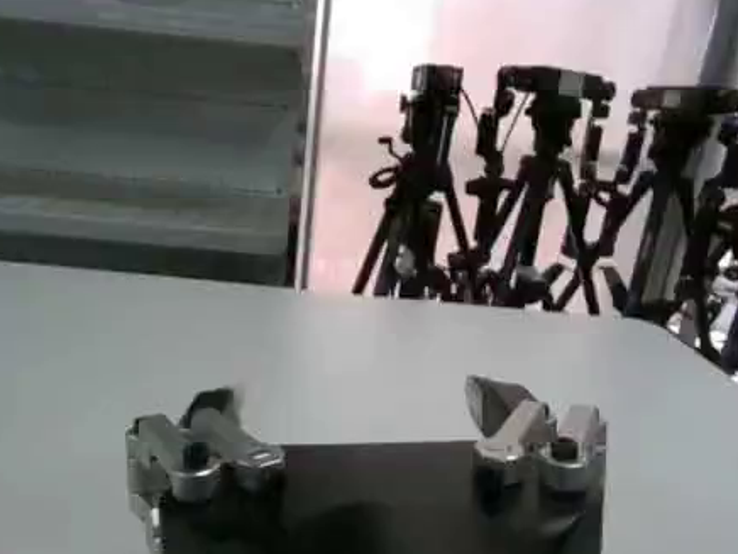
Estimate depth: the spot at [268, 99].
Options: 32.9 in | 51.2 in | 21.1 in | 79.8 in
51.2 in
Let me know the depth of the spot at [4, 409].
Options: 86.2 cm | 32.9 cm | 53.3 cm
32.9 cm
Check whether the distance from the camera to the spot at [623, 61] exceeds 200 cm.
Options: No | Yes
No
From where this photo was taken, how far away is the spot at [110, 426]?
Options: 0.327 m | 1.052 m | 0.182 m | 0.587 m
0.327 m
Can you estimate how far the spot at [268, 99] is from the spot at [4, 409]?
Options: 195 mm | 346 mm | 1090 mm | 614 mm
1090 mm
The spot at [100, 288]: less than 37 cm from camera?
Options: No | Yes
No
